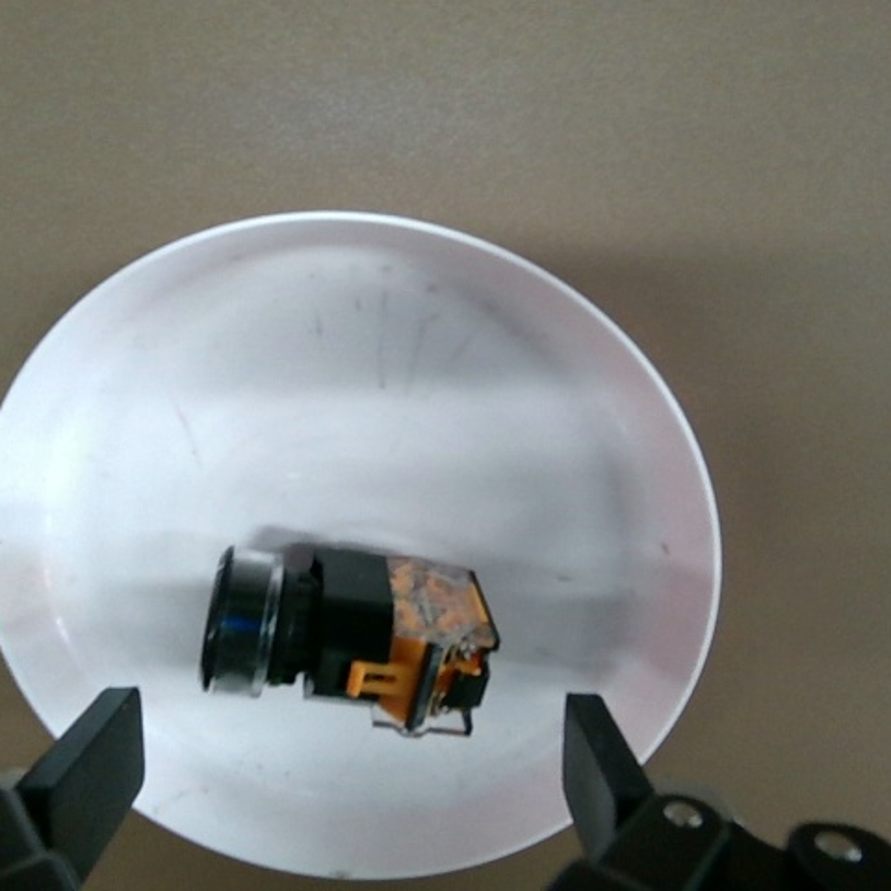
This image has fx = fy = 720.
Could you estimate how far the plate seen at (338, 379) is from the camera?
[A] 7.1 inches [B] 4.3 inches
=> [A] 7.1 inches
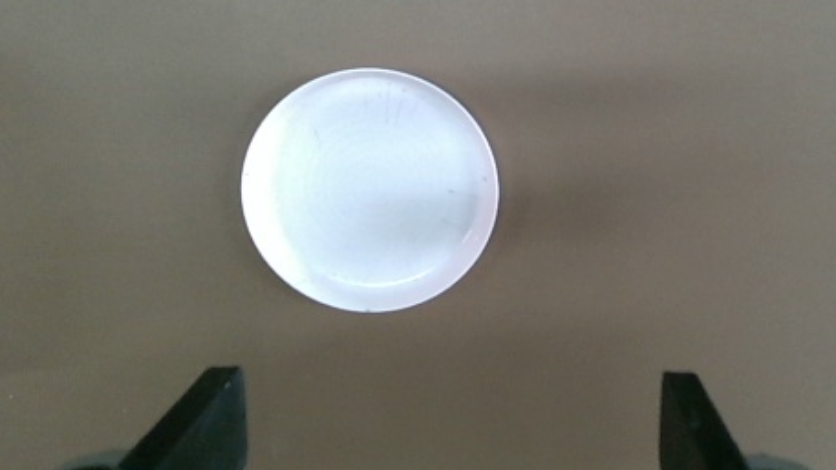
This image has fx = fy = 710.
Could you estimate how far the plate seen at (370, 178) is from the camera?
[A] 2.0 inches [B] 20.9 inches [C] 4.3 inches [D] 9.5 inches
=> [B] 20.9 inches
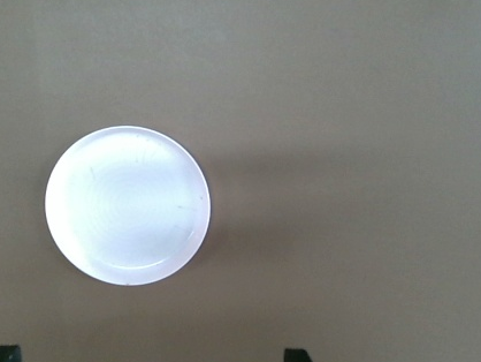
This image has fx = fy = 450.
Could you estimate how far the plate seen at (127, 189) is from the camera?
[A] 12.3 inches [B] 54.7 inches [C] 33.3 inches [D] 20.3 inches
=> [D] 20.3 inches
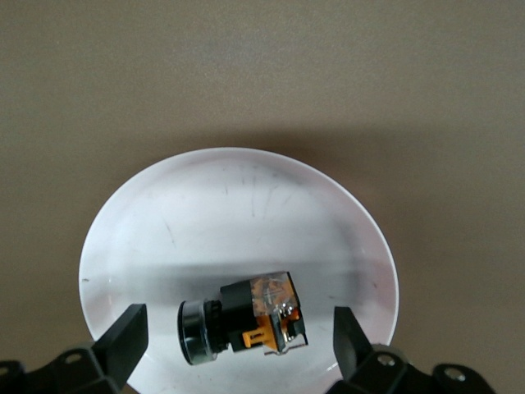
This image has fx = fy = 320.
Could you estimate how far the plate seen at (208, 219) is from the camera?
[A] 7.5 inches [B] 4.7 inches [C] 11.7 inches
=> [A] 7.5 inches
